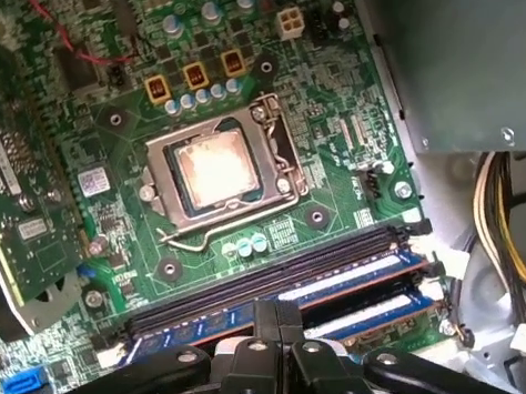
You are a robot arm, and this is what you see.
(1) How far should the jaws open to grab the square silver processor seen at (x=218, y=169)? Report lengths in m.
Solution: 0.033 m
